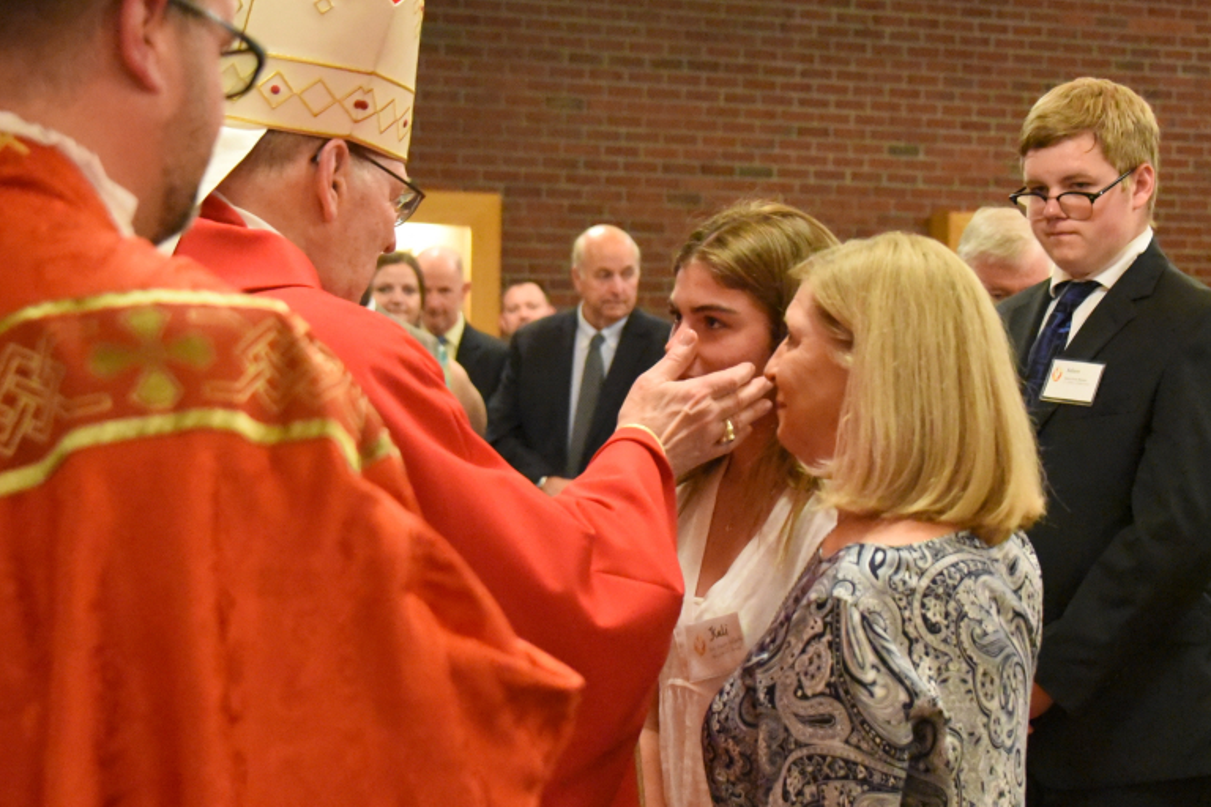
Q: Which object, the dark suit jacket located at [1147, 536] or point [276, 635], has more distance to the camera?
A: the dark suit jacket located at [1147, 536]
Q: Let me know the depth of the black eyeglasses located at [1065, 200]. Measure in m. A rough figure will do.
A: 2.46 metres
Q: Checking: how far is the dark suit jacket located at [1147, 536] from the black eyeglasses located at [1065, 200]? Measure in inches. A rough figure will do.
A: 17 inches
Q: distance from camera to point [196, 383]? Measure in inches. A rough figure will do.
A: 54 inches
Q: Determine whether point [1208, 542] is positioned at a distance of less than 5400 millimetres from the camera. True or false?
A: true
